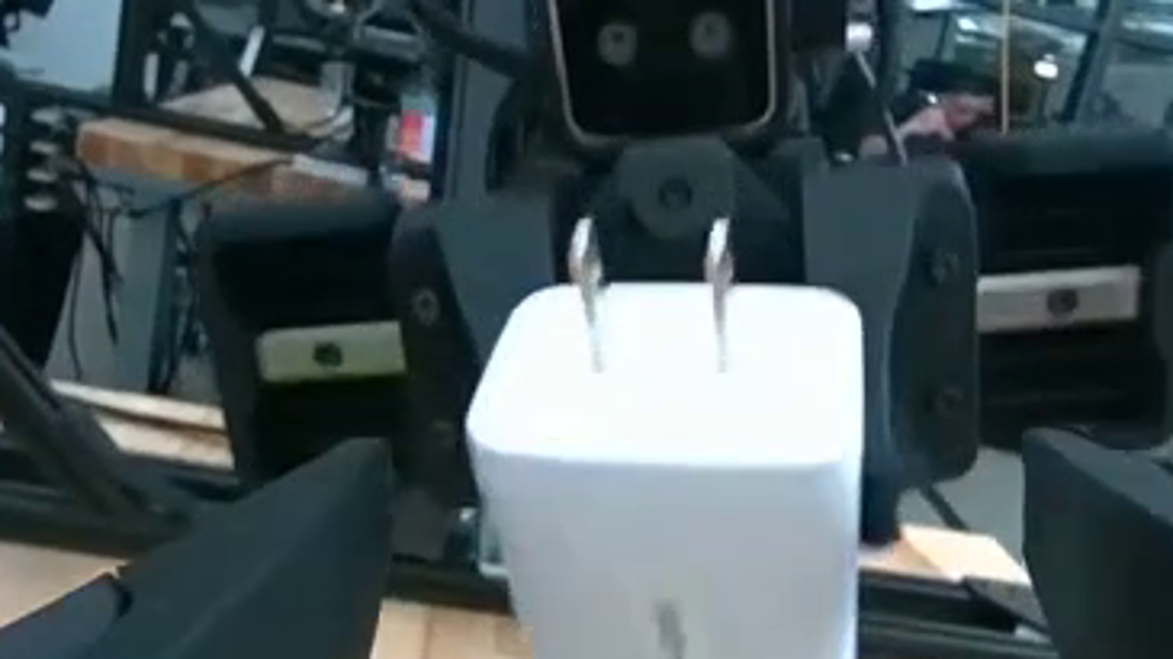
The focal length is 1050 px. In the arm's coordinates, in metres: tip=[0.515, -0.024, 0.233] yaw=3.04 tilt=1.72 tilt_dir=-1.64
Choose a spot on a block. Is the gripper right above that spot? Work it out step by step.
Block: at (670, 499)
Where the gripper would land: (732, 489)
Offset right in the image ~ -0.007 m
Offset up in the image ~ -0.009 m
Image right, in the arm's axes = (cos(yaw), sin(yaw)) = (cos(3.04), sin(3.04)) = (-0.995, 0.101)
Image up, in the arm's axes = (-sin(yaw), cos(yaw)) = (-0.101, -0.995)
Move = offset right * image right + offset up * image up = -0.007 * (-0.995, 0.101) + (-0.009) * (-0.101, -0.995) = (0.008, 0.008) m
Goal = tip + move = (0.515, -0.024) + (0.008, 0.008) = (0.523, -0.016) m
Distance to move = sqrt(0.008**2 + 0.008**2) = 0.011 m
Lined up (within 0.02 m)? 0.011 < 0.02, so yes
